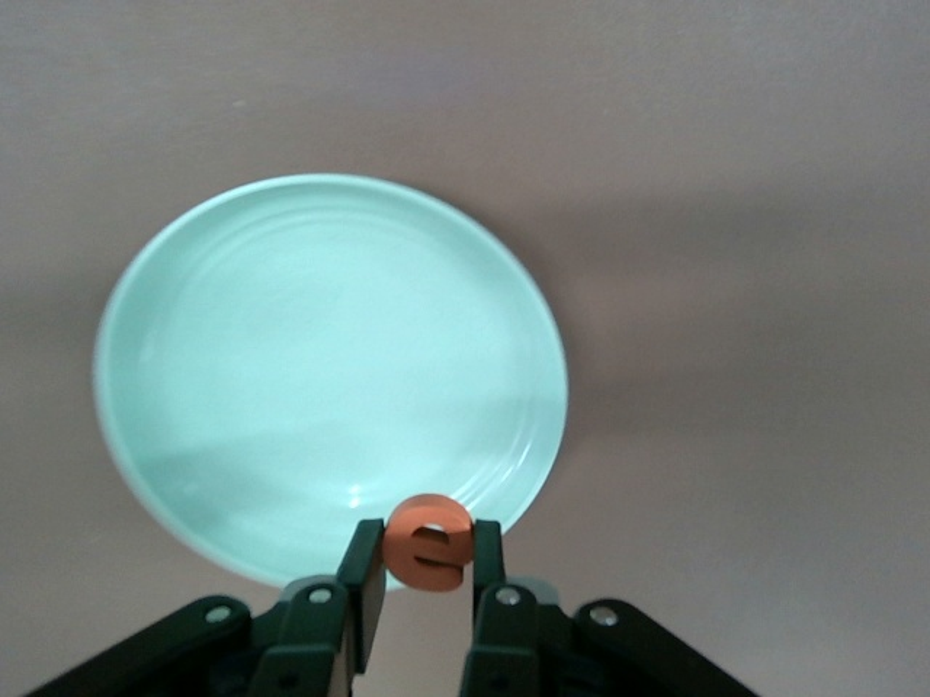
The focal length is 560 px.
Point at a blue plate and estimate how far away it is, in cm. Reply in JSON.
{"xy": [327, 349], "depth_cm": 25.4}
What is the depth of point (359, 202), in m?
0.222
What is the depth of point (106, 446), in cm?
26.9
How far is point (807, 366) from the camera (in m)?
0.276
